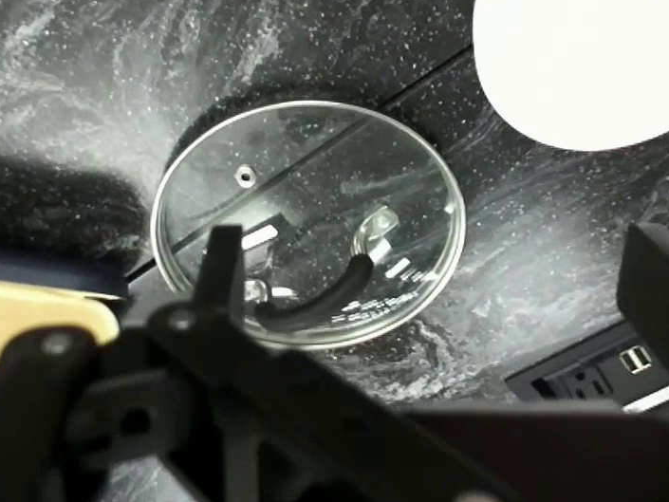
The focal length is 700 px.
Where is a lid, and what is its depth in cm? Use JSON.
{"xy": [308, 172], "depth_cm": 36.7}
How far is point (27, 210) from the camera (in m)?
0.377
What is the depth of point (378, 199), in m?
0.379
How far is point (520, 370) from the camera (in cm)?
45.8
